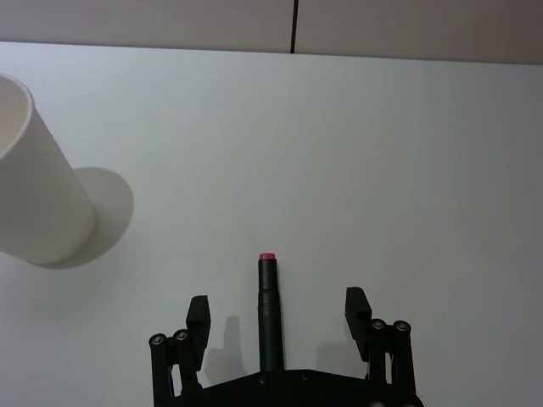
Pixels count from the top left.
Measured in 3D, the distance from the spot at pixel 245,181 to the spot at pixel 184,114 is 4 inches.
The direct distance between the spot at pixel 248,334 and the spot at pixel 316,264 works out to 3 inches.
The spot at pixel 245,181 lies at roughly 12 inches from the camera.
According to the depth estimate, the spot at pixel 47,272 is 10 inches from the camera.
